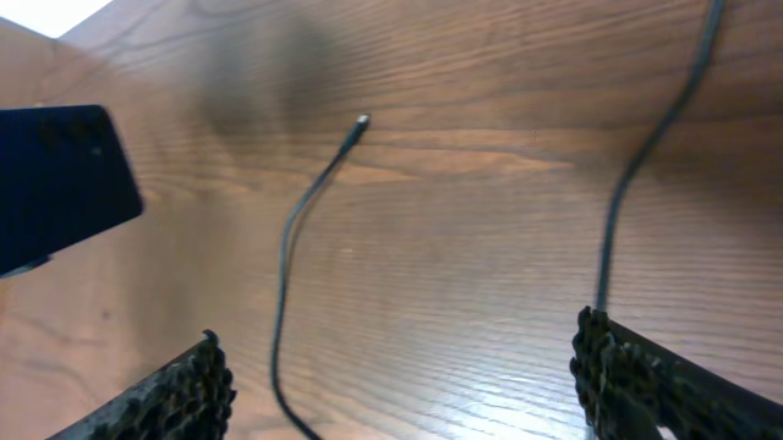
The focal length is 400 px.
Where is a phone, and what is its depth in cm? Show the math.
Position in the image: (69, 191)
Edge pixels: (71, 106), (71, 243)
Size in the image = 243 − 106 = 137 px
Actual size ≈ 8.0 cm
Depth = focal length × actual size / size in the image = 400 × 8.0 / 137 = 23.4 cm
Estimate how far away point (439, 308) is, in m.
0.26
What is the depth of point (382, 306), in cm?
28.4
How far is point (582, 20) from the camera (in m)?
0.24
